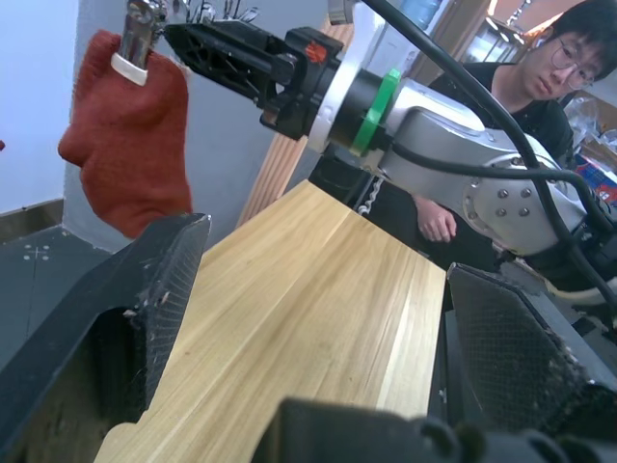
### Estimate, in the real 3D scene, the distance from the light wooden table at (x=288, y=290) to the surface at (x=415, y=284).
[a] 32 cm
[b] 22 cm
[b] 22 cm

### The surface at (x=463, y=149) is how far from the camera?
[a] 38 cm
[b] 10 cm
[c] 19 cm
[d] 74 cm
[c] 19 cm

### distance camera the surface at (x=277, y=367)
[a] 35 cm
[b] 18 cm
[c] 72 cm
[a] 35 cm

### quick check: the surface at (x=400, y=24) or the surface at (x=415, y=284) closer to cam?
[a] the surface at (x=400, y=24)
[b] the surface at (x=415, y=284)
[a] the surface at (x=400, y=24)

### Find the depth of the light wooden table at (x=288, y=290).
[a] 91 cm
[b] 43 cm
[b] 43 cm

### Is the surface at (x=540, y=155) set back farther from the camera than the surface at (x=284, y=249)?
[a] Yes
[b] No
[b] No

